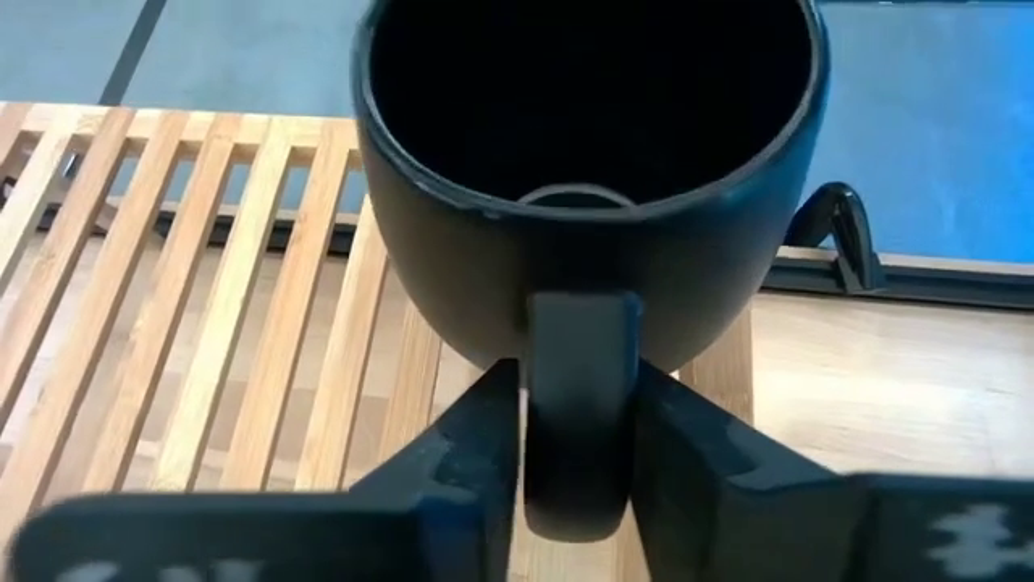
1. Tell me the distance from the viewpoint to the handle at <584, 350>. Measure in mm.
85 millimeters
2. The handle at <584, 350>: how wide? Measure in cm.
1.7 centimeters
